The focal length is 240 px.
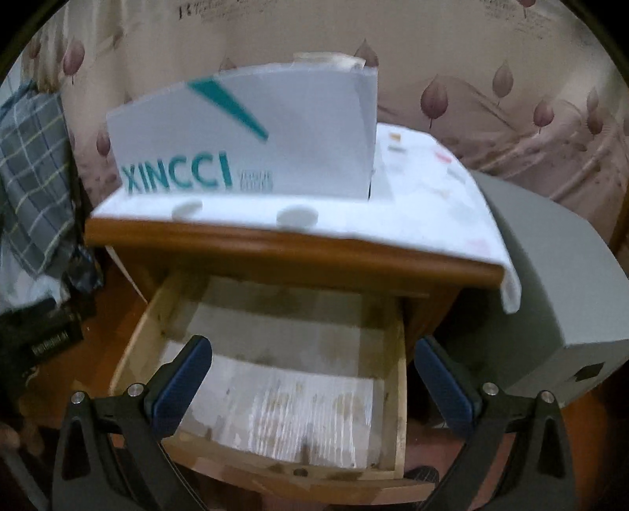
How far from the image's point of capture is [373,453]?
0.749 feet

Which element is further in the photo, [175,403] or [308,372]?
[308,372]

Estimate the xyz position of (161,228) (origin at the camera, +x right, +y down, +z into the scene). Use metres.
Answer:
(-0.136, -0.035, 0.185)

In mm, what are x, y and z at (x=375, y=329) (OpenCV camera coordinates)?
(95, 97, 359)

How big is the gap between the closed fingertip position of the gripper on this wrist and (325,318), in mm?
249

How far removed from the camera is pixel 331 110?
0.147 meters

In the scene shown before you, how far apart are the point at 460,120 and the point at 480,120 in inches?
1.84

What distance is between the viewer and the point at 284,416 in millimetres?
267

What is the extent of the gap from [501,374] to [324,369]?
0.788 ft

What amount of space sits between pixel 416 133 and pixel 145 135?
451 mm

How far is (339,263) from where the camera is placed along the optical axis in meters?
0.170

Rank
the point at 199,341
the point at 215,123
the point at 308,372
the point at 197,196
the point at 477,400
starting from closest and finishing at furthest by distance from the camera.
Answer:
the point at 477,400 < the point at 199,341 < the point at 215,123 < the point at 197,196 < the point at 308,372

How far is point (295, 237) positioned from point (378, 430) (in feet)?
0.857

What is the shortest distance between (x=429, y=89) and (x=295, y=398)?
581 millimetres

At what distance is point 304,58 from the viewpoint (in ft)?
1.136

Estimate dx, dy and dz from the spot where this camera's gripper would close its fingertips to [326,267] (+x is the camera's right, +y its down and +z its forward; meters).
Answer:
(0.008, -0.036, 0.045)

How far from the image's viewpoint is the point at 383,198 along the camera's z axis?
204 millimetres

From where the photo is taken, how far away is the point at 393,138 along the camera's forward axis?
0.373 metres

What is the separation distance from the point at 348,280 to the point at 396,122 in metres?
0.402

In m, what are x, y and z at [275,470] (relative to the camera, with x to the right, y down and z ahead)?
(-0.036, 0.192, 0.167)

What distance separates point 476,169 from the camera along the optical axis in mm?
414

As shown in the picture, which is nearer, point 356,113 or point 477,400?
point 477,400

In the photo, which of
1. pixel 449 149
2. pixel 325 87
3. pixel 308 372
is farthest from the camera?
pixel 449 149

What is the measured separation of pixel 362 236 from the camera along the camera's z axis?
162 mm

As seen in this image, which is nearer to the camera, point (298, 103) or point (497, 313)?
point (298, 103)

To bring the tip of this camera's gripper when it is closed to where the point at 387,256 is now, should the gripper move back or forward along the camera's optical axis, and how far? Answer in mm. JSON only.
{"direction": "forward", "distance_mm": 35}

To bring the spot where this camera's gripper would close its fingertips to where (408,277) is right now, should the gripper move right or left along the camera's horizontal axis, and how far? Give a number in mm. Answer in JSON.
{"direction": "right", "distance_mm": 68}
